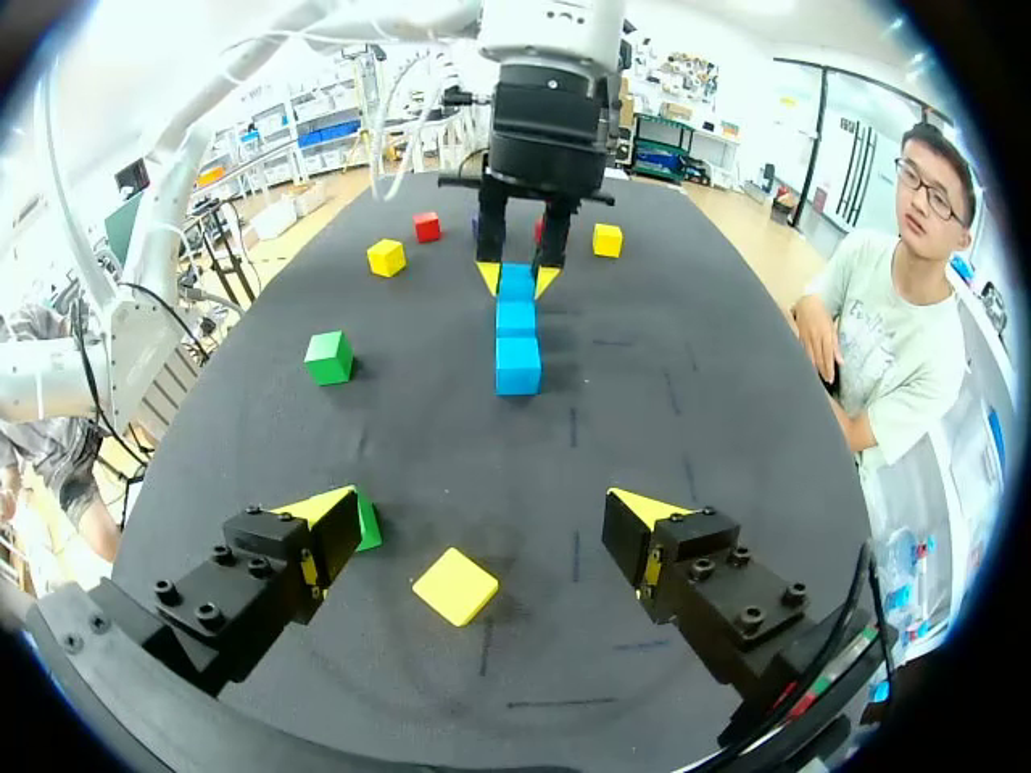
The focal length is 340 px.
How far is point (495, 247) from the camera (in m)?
0.261
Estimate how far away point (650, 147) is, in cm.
285.7
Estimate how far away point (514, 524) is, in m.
0.185
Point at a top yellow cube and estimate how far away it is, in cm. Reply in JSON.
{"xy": [606, 234], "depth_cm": 35.9}
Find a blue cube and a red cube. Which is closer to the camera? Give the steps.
Blue cube: at (517, 366), depth ≈ 22.7 cm
Red cube: at (427, 224), depth ≈ 39.6 cm
Comparison: 22.7 < 39.6
Answer: blue cube
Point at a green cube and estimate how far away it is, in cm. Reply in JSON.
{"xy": [331, 358], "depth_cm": 23.8}
